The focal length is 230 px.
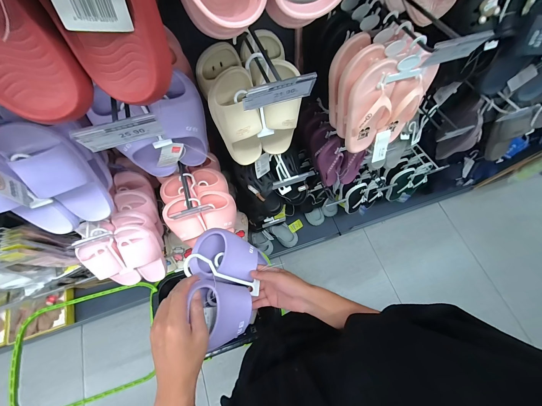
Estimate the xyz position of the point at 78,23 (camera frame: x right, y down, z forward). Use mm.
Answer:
(-173, -161, 205)

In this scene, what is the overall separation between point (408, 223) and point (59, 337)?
2214 millimetres

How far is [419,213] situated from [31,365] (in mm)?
2402

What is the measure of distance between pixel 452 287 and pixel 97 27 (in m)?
2.055

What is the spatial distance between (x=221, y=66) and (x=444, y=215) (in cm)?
184.8

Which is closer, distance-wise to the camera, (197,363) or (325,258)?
(197,363)

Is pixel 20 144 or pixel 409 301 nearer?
pixel 20 144

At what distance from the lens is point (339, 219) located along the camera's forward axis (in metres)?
1.447

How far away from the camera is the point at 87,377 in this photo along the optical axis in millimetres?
1261

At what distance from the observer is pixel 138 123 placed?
0.295 meters

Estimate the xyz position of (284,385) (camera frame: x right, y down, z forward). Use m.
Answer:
(0.019, 0.262, 0.327)

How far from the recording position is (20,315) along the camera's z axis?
3.978ft

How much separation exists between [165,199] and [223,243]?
1.268ft

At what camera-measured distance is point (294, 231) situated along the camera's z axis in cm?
139.4

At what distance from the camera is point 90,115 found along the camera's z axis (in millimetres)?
448

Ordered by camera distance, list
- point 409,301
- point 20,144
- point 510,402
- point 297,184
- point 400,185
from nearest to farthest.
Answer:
point 510,402 → point 20,144 → point 297,184 → point 400,185 → point 409,301

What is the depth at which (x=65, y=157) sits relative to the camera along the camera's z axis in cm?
43.2

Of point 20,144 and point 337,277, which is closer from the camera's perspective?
point 20,144

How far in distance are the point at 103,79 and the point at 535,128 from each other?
1.405m

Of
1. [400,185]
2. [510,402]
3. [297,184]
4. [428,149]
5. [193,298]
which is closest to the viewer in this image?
[510,402]

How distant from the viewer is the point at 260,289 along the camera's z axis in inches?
18.50

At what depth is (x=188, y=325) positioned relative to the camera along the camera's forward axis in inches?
12.37

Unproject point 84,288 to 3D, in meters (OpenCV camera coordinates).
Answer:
(-1.034, 0.474, 1.267)
